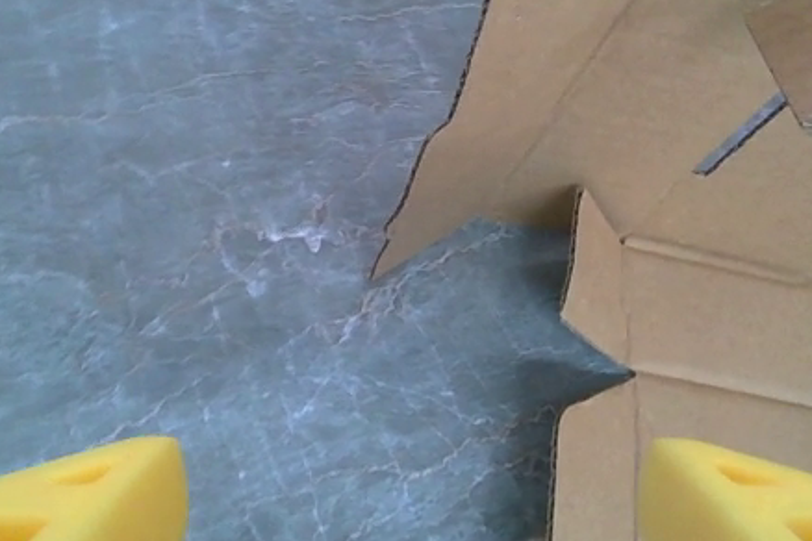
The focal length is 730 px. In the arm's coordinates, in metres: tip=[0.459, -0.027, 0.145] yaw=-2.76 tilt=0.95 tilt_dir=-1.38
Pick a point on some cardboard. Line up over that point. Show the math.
Cardboard: pixel (792, 282)
Going straight down, the gripper lands at: (301, 530)
Gap right in the picture ≈ 0.177 m
Gap up in the picture ≈ 0.085 m
Picture right, in the arm's axes = (cos(yaw), sin(yaw)) = (cos(-2.76), sin(-2.76)) = (-0.928, -0.372)
Picture up, in the arm's axes = (-sin(yaw), cos(yaw)) = (0.372, -0.928)
Move = gap right × picture right + gap up × picture up = 0.177 × (-0.928, -0.372) + 0.085 × (0.372, -0.928) = (-0.133, -0.145) m
New position = tip + move = (0.459, -0.027) + (-0.133, -0.145) = (0.326, -0.172) m
Length of the move = √((-0.133)² + (-0.145)²) = 0.197 m
Already lined up (within 0.02 m)? 0.197 ≥ 0.02, so no
